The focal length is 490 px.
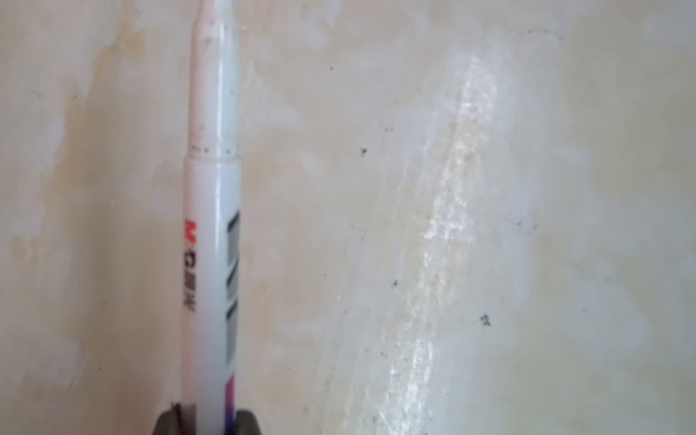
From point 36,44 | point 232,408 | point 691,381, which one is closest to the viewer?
point 232,408

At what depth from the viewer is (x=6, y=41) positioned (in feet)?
0.38

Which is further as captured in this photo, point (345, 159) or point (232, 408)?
point (345, 159)

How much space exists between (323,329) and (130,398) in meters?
0.06

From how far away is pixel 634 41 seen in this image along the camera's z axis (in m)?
0.17

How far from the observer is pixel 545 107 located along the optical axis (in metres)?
0.16

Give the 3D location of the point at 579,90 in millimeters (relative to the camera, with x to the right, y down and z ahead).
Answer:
(63, -35, 162)

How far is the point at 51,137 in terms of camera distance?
121 millimetres

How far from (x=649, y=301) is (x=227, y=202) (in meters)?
0.14

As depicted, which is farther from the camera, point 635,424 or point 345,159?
point 635,424

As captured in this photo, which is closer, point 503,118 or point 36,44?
point 36,44

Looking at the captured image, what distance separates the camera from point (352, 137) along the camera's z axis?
144mm

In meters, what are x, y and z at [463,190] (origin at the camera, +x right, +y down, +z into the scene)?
(0.030, -0.008, 0.154)

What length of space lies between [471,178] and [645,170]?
0.161ft

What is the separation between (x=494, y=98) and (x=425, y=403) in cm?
8.2

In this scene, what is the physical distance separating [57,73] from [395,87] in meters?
0.10

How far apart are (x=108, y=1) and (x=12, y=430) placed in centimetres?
11.6

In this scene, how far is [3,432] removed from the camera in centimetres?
12.1

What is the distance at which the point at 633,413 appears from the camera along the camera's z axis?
6.62 inches

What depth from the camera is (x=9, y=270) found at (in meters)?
0.12

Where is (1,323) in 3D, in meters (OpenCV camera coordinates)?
(-0.095, 0.029, 0.120)

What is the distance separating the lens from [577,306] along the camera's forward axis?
163 mm

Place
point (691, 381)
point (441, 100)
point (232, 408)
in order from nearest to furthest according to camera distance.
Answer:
1. point (232, 408)
2. point (441, 100)
3. point (691, 381)
